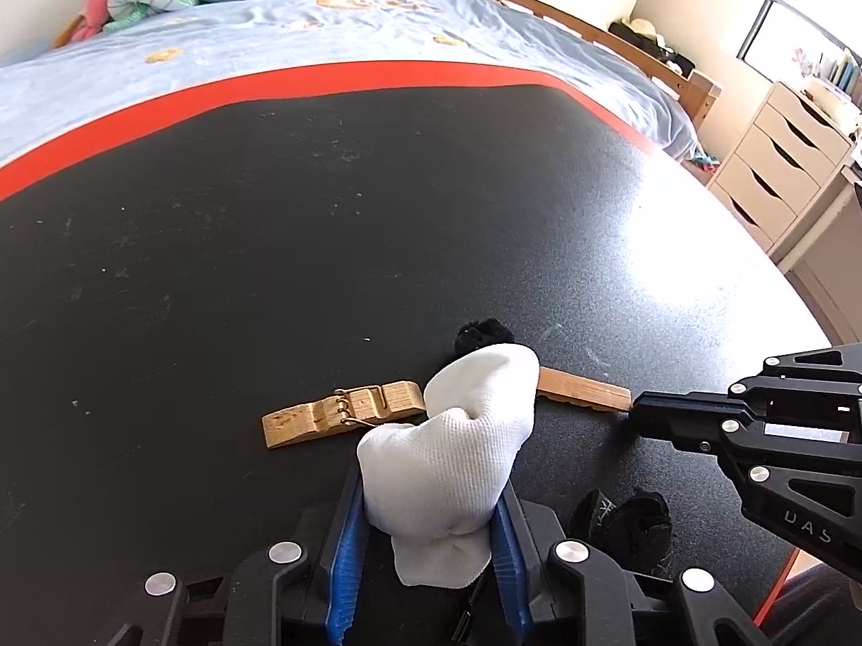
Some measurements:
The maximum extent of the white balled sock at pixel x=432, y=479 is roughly 6.7 cm.
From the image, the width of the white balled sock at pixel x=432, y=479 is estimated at 3.5 cm.
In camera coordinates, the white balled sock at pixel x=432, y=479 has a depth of 8.9 cm.
